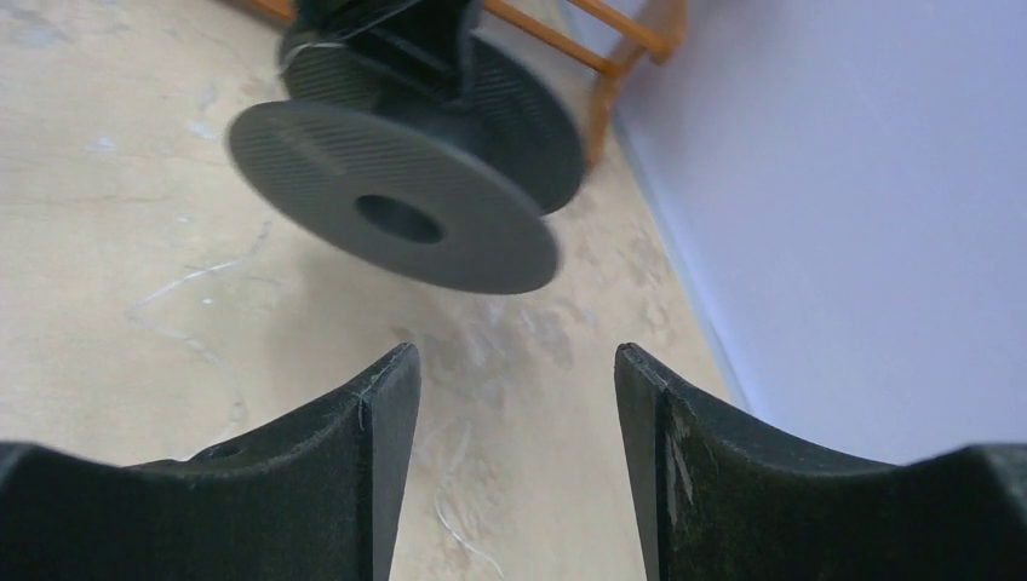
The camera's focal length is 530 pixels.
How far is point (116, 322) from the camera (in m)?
0.365
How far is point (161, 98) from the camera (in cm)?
43.9
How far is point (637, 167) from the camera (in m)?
0.663
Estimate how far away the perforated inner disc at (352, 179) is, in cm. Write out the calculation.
Actual size ≈ 18.4 cm
Edges: (230, 128), (557, 266)
Size in pixels = √((557 − 230)² + (266 − 128)²) = 355 px
Distance = focal length × actual size ÷ size in pixels = 530 × 18.4 ÷ 355 = 27.5 cm
